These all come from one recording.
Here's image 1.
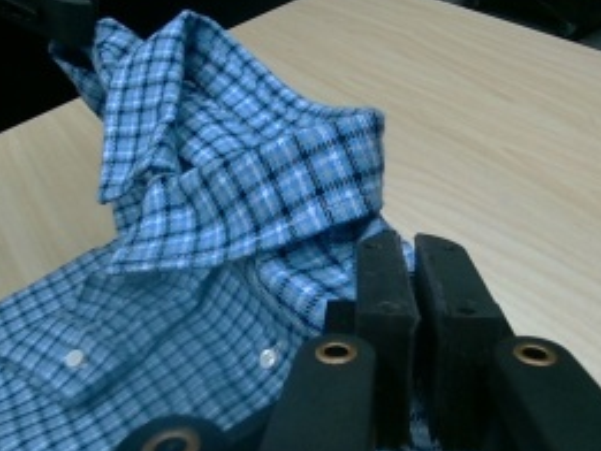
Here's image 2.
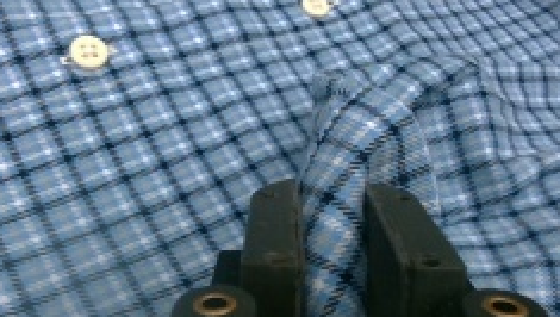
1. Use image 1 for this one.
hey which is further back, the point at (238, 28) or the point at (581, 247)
The point at (238, 28)
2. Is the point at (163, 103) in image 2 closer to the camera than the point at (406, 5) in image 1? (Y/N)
Y
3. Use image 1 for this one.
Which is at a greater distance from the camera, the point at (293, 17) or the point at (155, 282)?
The point at (293, 17)
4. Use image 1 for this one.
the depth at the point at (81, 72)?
Approx. 25.3 centimetres
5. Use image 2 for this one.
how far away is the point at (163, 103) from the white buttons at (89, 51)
Approx. 2.5 centimetres
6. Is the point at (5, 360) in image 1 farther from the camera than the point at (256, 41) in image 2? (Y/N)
Y
